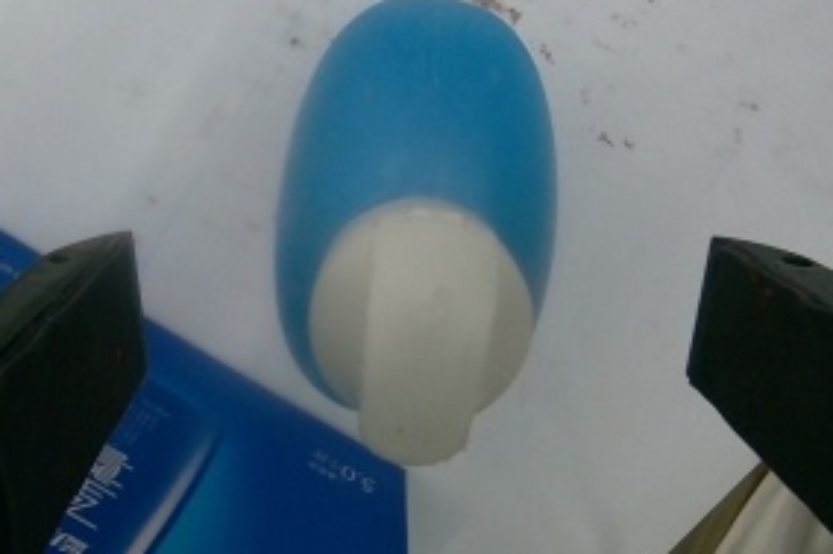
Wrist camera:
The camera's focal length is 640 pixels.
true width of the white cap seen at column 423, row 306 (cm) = 3.2
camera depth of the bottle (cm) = 9.0
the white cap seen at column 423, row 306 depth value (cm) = 8.5
